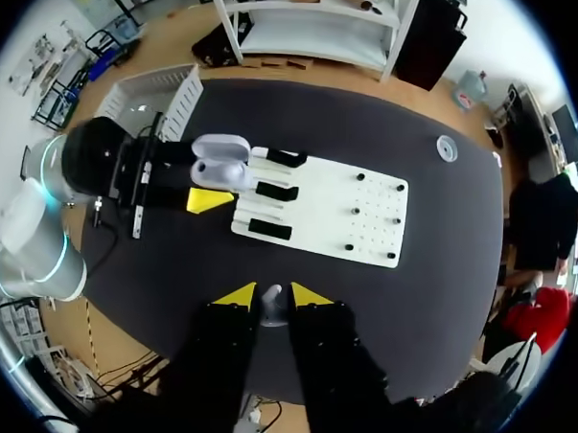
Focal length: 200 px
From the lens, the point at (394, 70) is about 121.3 centimetres away.
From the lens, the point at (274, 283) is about 32.6 centimetres away.
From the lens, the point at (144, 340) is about 31.5 centimetres away.
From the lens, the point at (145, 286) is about 33.2 centimetres away.
